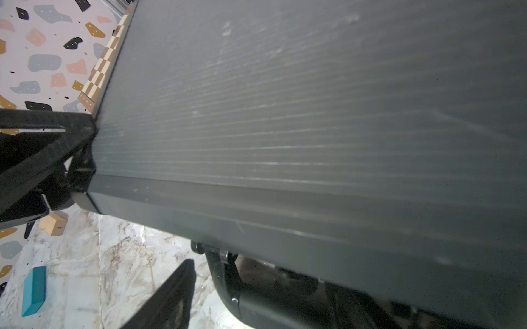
1. Check the distance from my fingertips to the small wooden block at pixel (52, 223). Answer in inches. No need to be exact.
roughly 17 in
2. How far the fingers are from the black handle at pixel (225, 282)? Answer in inches. No need to be exact.
The gap is 2 in.
3. Which way should I jog the tool to line it up with the case at pixel (313, 99), left or right?
Should be right.
4. Operator here: in the gripper camera, should I jog up or down to aim at the case at pixel (313, 99)?
Up, as the camera sees it.
